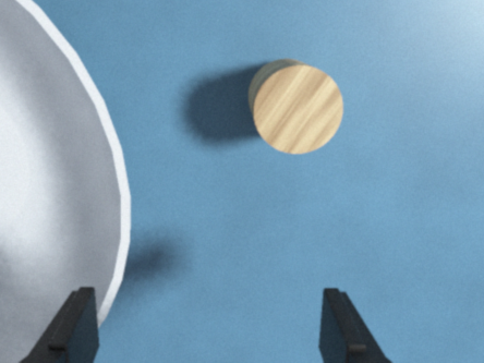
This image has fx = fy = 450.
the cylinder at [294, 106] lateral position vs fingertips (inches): 1.1 right
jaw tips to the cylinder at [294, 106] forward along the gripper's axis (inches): 1.3
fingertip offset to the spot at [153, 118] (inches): 1.0 left, then 1.9 up, then 2.7 forward
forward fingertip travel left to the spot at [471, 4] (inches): 2.6
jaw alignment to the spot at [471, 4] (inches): 3.9 right, then 3.6 up
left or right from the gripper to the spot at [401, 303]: right
